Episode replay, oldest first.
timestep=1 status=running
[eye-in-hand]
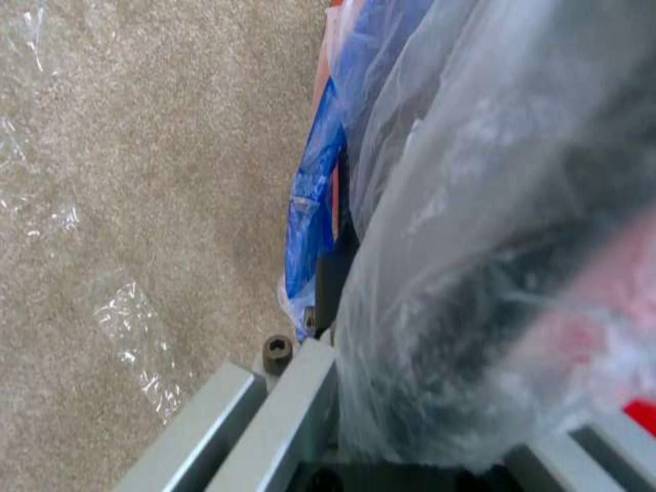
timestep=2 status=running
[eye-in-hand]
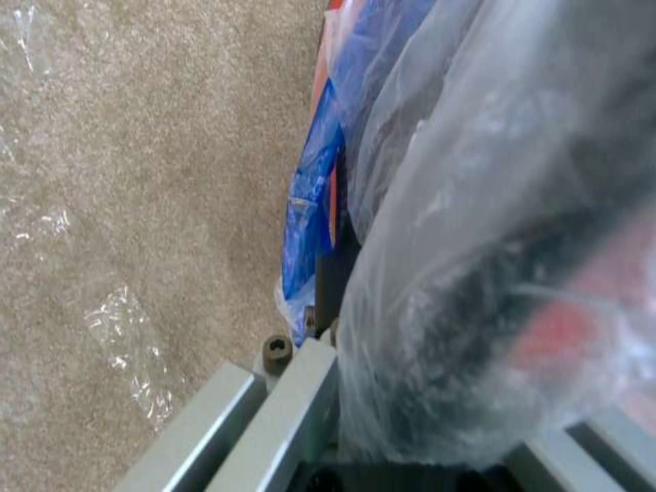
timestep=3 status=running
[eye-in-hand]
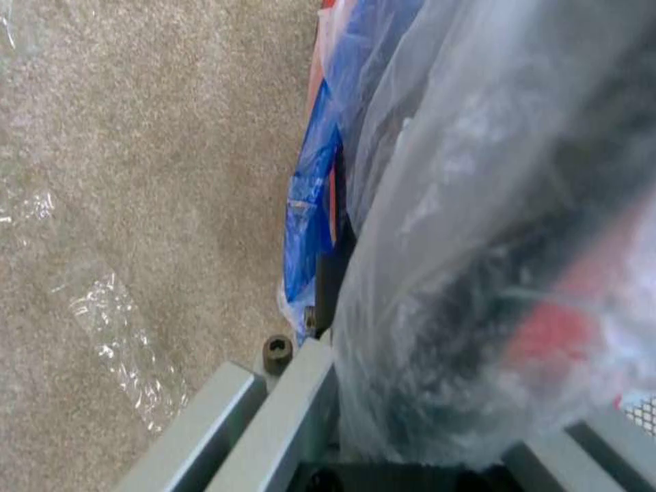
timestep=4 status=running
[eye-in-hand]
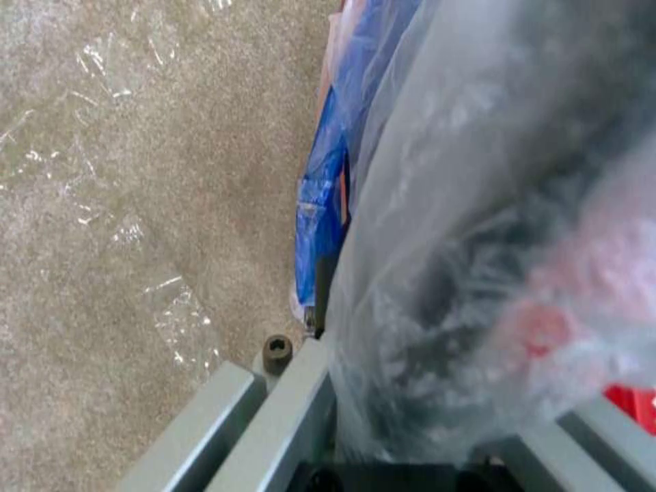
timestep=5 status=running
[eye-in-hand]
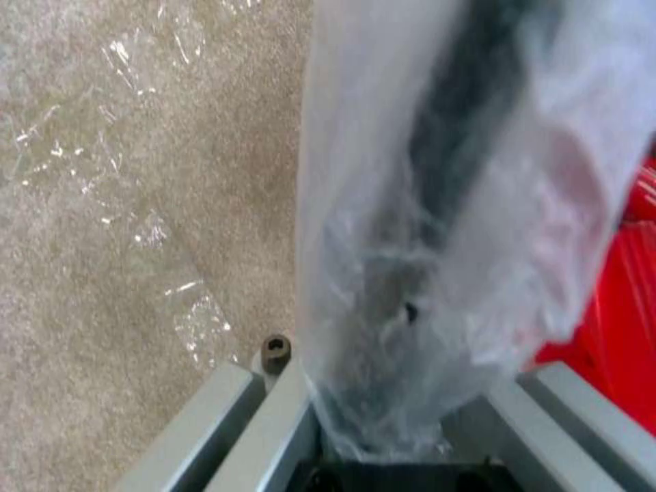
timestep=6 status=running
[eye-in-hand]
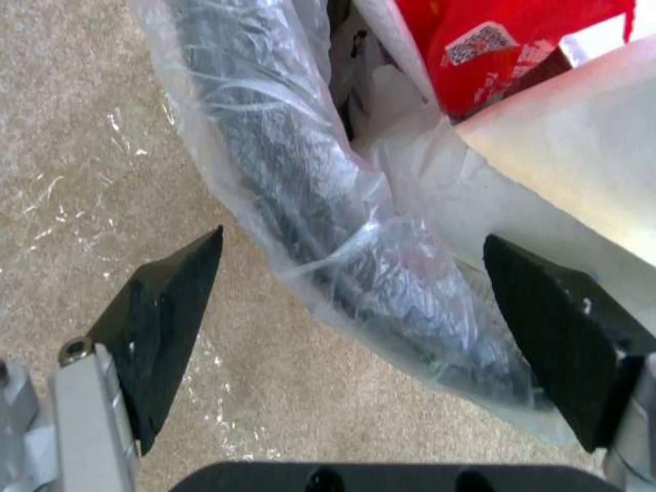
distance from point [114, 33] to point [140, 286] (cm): 30.9
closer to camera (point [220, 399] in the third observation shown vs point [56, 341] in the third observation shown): point [220, 399] in the third observation shown
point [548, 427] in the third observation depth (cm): 6.0
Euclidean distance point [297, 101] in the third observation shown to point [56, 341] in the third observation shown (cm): 25.0
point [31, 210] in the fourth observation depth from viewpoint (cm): 28.1
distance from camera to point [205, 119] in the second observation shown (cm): 29.4
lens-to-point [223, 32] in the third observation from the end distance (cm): 29.9
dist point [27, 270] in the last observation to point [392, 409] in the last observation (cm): 36.8
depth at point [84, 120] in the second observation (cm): 27.2
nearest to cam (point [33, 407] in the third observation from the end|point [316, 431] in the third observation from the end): point [316, 431] in the third observation from the end
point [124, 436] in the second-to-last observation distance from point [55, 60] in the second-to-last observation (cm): 24.8
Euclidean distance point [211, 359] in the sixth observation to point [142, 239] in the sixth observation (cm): 10.9
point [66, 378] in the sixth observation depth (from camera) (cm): 7.5
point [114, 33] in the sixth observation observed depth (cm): 31.6
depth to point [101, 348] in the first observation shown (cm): 28.2
